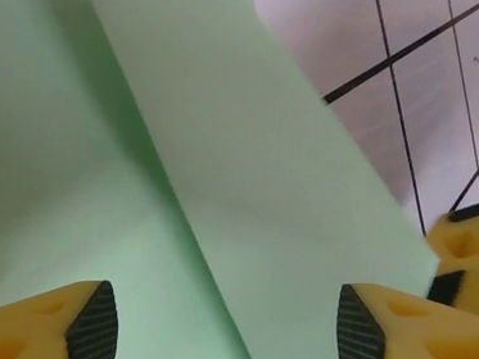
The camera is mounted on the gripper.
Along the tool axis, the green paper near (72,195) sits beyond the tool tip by 3 cm.
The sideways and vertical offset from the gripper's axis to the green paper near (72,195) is 4 cm left and 1 cm up.
